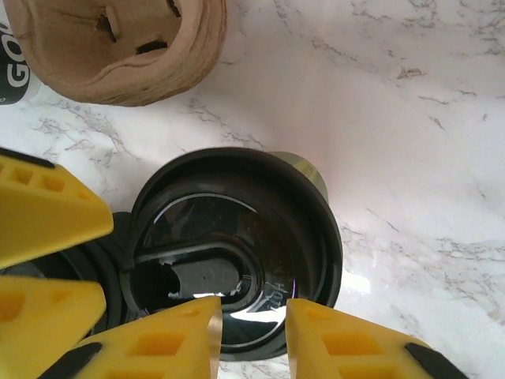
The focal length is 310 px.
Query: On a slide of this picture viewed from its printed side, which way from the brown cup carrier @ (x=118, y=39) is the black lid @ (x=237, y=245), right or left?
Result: right
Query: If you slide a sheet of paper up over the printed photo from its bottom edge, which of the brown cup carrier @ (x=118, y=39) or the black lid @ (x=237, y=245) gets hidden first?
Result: the black lid
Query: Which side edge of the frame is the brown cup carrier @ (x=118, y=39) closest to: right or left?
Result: left
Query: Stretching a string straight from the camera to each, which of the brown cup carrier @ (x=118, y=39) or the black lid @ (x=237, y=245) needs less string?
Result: the black lid
